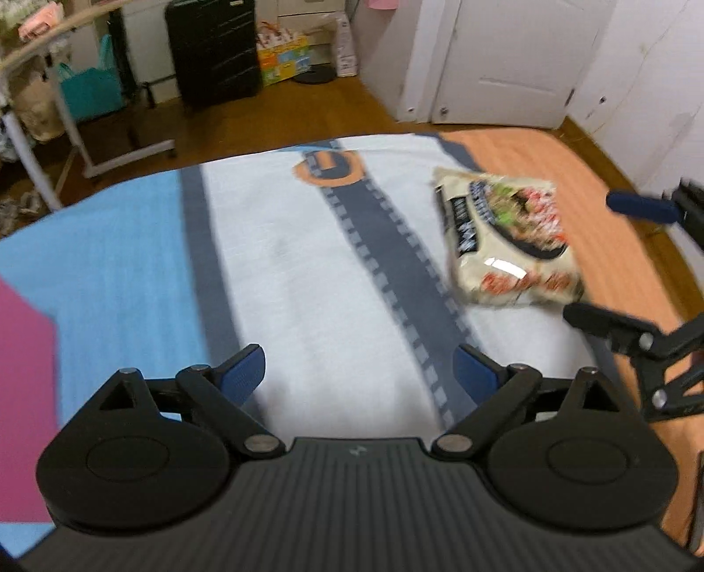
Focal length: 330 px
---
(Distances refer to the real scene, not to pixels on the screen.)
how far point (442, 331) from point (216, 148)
43.1 in
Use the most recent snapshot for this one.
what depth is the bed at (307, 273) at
11.5 in
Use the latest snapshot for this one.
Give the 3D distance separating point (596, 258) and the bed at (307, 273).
13.3 in
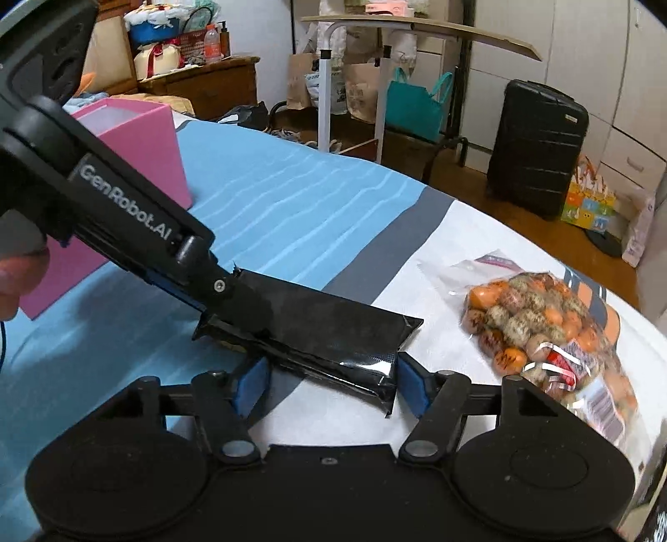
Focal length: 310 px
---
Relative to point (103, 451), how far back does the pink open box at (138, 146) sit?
6.1 in
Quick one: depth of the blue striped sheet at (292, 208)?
10.8 in
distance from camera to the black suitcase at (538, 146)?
35.5 in
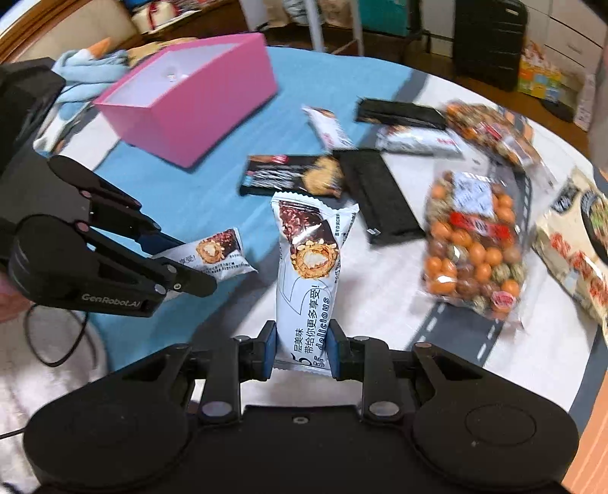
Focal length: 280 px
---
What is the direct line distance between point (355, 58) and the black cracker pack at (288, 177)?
13.5 in
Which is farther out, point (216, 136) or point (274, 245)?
Point (216, 136)
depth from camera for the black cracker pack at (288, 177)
11.5 in
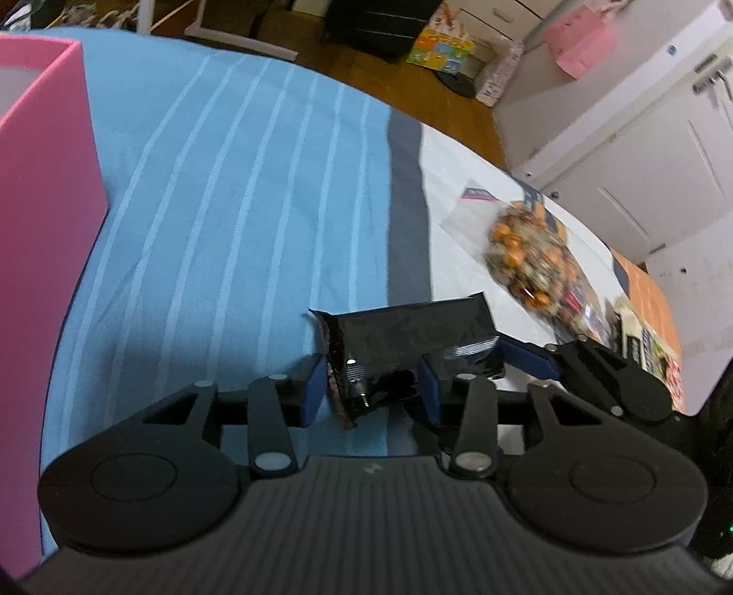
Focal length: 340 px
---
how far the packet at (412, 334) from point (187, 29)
43.6 in
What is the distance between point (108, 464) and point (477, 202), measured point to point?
11.8 in
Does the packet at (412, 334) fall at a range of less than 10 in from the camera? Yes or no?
Yes
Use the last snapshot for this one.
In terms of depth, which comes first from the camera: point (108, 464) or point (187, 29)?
Point (108, 464)
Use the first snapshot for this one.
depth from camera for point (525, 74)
40.8 in
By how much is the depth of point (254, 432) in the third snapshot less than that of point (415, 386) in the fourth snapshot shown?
4.0 in
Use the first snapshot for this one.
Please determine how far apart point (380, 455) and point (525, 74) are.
60.7 in
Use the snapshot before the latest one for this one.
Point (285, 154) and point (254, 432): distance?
12.8 in
